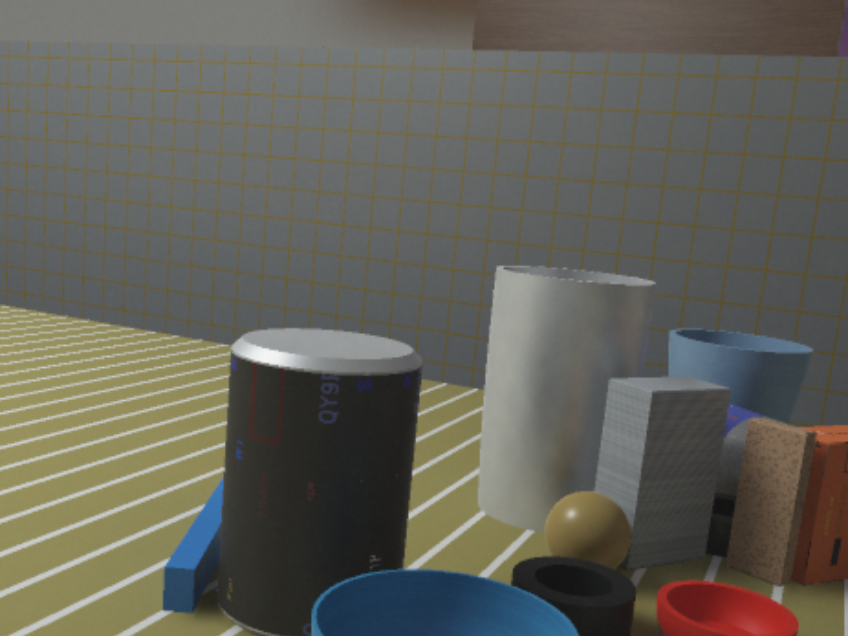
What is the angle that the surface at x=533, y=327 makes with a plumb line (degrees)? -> 0°
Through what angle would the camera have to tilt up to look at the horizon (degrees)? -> 7°
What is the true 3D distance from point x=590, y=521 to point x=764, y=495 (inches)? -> 4 in
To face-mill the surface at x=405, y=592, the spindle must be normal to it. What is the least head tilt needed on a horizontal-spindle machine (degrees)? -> 9°
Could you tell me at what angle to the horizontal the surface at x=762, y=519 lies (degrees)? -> 90°
